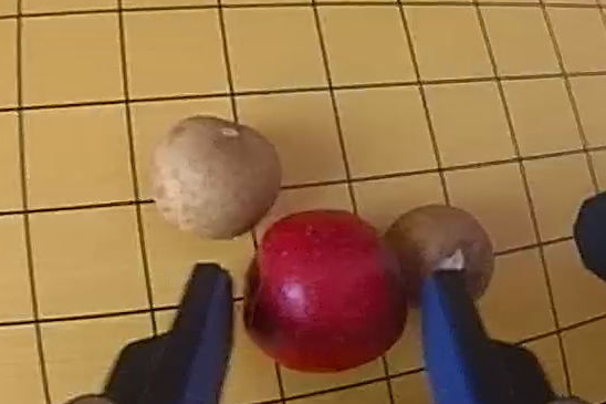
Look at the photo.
Which direction should a lid resting on the small brown fruit @ column 441, row 242 be shifted in the image to cover the red apple instead, left or right?
Answer:
left
Measuring horizontal pixel position from the image's left edge, is the small brown fruit @ column 441, row 242 farther from that edge than the red apple?
Answer:
yes
